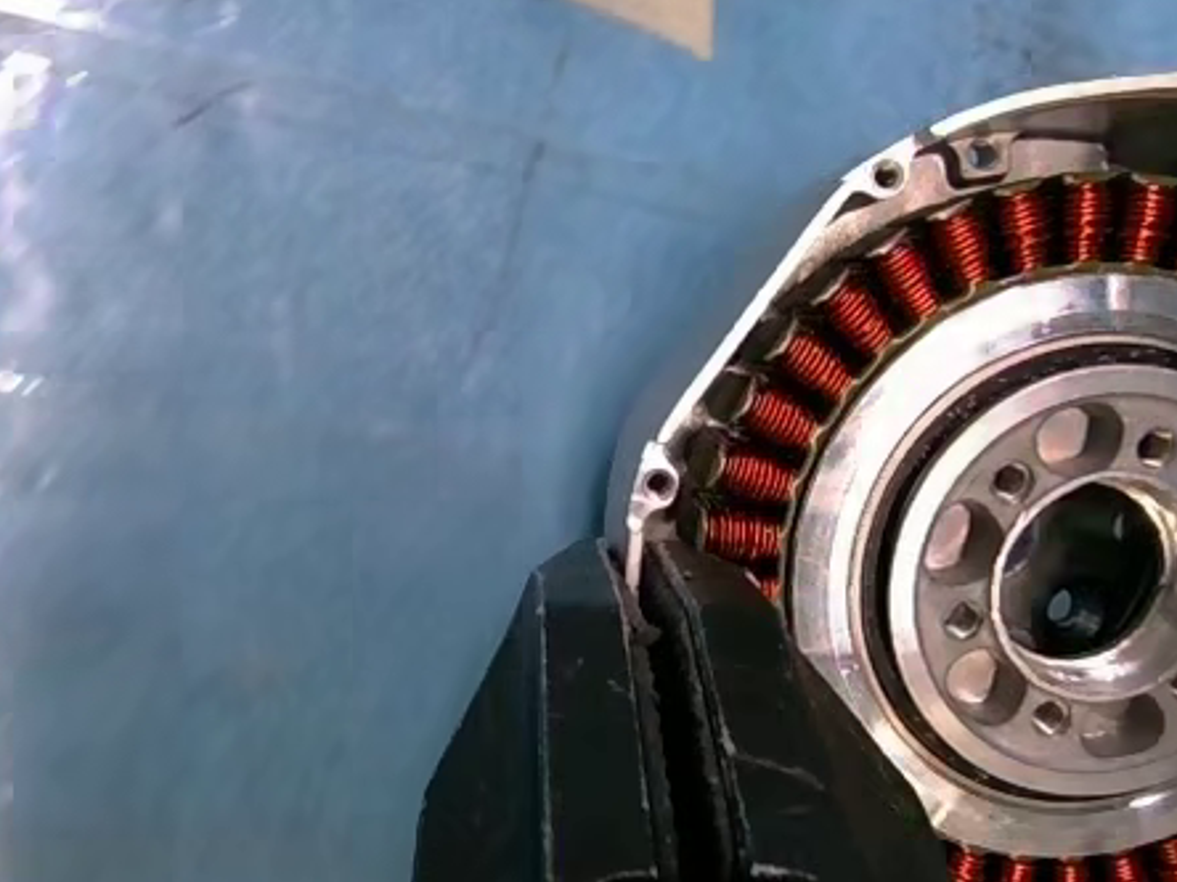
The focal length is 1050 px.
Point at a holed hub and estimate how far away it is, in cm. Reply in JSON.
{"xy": [1074, 570], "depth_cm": 11.6}
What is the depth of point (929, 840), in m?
0.06
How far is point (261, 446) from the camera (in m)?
0.11
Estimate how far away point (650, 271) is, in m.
0.13
